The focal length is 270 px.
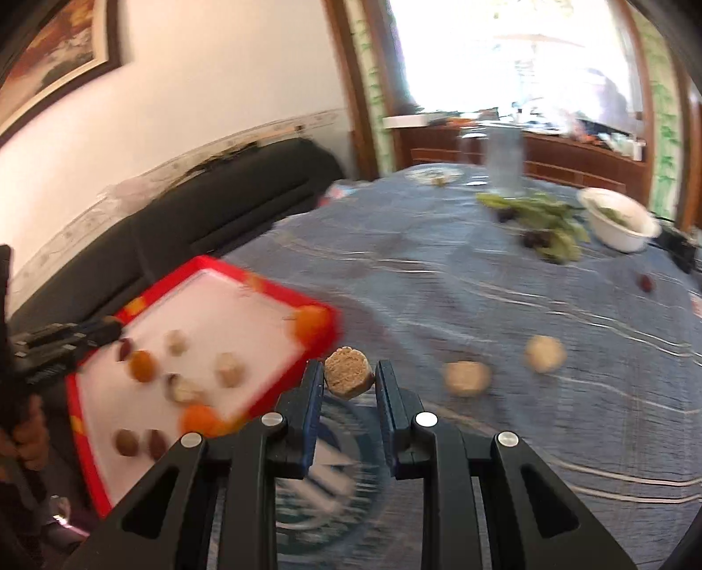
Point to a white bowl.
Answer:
(616, 223)

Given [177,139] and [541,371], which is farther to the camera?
[177,139]

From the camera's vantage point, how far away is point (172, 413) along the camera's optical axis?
17.5 cm

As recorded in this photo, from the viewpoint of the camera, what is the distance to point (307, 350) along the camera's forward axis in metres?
0.198

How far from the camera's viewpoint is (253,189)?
1.049 metres

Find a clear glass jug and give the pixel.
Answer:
(501, 161)

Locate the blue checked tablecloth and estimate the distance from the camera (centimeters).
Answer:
[440,264], 29.7 centimeters

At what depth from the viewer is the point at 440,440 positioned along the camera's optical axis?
6.6 centimetres

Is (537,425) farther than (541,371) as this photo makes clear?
No

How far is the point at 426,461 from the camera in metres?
0.064

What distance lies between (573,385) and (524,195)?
366 millimetres

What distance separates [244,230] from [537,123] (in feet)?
4.366

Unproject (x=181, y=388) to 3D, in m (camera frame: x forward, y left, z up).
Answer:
(0.168, 0.130, -0.078)

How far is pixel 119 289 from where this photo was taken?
71.1cm

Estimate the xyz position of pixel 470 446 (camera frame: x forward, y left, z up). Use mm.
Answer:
(65, -36, -48)

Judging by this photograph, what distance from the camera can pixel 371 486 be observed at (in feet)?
0.417

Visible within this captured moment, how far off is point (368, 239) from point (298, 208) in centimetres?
87.1

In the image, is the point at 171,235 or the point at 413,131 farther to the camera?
the point at 413,131

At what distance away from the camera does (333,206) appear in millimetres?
500

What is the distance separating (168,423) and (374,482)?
16.9 centimetres
